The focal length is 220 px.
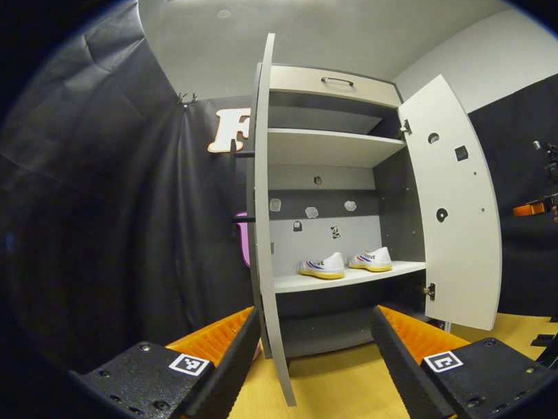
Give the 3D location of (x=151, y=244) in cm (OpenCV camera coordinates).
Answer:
(-60.4, 18.1, 88.9)

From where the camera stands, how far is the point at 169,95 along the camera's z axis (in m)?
0.954

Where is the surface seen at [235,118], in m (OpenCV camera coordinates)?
(-0.294, -0.652, 1.275)

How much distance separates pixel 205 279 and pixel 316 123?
1044mm

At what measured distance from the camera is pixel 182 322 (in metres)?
0.924

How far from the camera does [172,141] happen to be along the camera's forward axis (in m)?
1.114

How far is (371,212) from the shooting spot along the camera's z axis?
1011mm

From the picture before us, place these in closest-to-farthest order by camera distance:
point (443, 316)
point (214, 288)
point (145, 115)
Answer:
point (443, 316) < point (145, 115) < point (214, 288)

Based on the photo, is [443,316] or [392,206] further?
[392,206]

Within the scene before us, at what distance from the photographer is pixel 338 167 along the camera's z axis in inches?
39.88

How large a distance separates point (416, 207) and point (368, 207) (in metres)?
0.327

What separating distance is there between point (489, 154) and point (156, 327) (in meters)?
2.256

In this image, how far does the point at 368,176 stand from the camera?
1.042 m

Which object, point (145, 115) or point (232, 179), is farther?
point (232, 179)

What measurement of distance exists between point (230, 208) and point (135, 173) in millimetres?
551

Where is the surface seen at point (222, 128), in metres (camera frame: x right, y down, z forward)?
(-0.371, -0.570, 1.257)

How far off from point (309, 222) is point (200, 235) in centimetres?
58.9

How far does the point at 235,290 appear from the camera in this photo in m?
1.084

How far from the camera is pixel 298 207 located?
955 millimetres

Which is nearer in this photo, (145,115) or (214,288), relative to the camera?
(145,115)

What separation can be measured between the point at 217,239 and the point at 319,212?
558 millimetres

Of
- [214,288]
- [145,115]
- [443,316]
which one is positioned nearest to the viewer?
[443,316]

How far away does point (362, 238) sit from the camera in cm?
98.1
